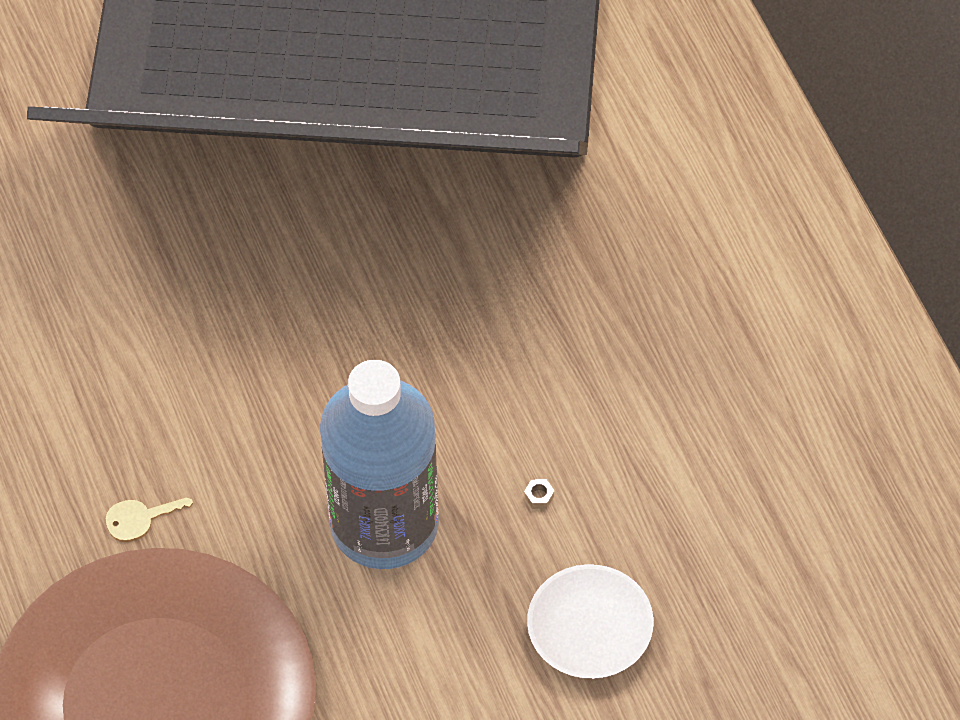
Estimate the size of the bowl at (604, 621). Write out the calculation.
True size ≈ 7.6 cm
Edge pixels: (527, 621), (652, 621)
Apparent size = 652 - 527 = 125 px
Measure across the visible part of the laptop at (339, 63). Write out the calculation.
True size ≈ 33.3 cm
Edge pixels: (95, 49), (592, 79)
Apparent size = √((592 - 95)² + (79 - 49)²) = 498 px
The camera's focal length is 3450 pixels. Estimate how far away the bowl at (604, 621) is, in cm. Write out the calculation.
Depth = focal length · true size / apparent size = 3450 · 7.6 / 125 = 209.8 cm
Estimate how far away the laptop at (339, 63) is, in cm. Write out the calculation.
Depth = focal length · true size / apparent size = 3450 · 33.3 / 498 = 230.7 cm
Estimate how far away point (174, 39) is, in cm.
231.3
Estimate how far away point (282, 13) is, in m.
2.321
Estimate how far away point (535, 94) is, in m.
2.287
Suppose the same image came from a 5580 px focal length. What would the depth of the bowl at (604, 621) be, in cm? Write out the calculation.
Depth = focal length · true size / apparent size = 5580 · 7.6 / 125 = 339.3 cm
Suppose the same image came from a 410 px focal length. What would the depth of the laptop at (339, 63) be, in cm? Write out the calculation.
Depth = focal length · true size / apparent size = 410 · 33.3 / 498 = 27.4 cm
